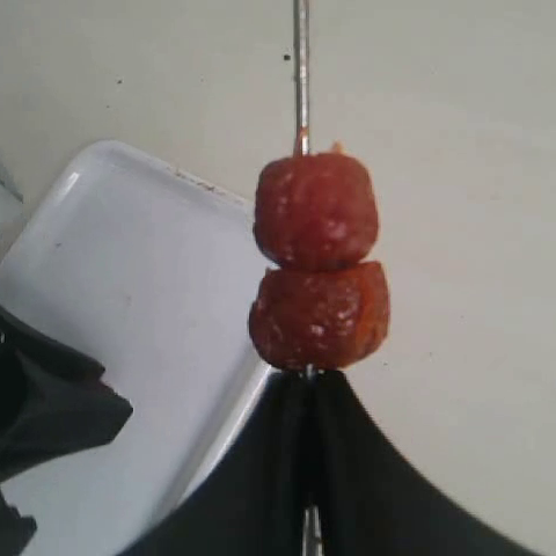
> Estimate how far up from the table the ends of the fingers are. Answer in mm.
I'd estimate 142 mm.
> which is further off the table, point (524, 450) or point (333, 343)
Point (333, 343) is higher.
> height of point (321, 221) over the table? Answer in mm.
Its height is 169 mm.
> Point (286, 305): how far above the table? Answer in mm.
It's 163 mm up.
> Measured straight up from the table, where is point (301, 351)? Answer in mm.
Its height is 160 mm.
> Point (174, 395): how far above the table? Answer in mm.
Its height is 0 mm.
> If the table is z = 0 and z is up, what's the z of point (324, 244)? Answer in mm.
Its height is 167 mm.
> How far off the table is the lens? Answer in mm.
The camera is at 259 mm.
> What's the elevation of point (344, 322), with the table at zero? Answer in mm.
It's 160 mm up.
